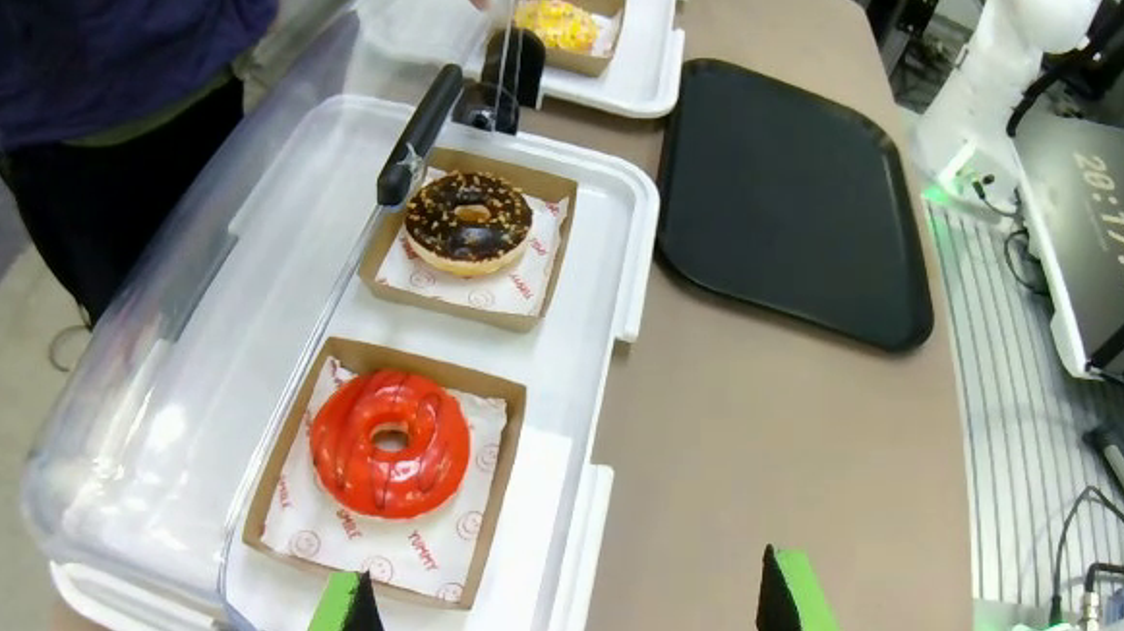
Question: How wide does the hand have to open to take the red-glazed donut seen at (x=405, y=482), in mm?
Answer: 91 mm wide.

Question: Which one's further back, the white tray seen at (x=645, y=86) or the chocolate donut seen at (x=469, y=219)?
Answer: The white tray, I'd say.

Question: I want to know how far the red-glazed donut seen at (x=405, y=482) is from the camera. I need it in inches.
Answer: About 14.9 in.

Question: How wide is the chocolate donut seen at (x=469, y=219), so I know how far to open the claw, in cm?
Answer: Maybe 9.1 cm.

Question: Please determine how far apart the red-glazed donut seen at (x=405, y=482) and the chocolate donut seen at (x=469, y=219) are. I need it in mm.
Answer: 213 mm

